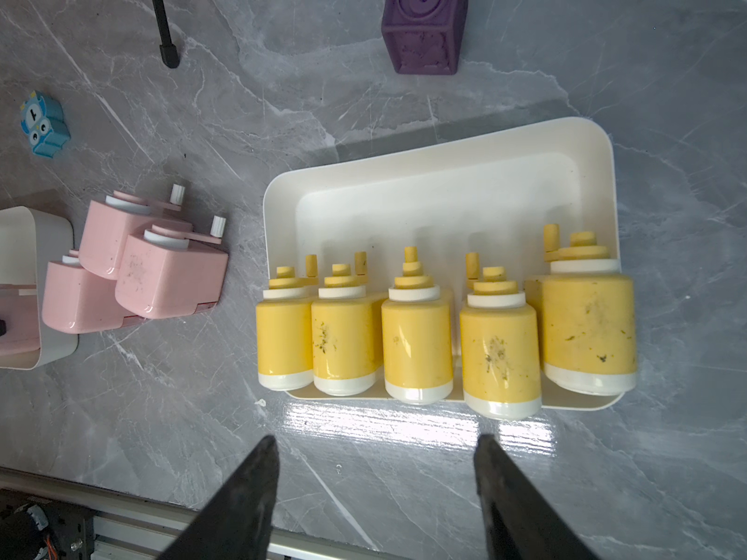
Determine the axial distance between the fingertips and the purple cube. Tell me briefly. Around 8.6 inches forward.
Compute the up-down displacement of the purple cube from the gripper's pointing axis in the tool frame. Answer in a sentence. I'd say 5.4 inches up.
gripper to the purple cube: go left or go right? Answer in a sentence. It's right for the purple cube.
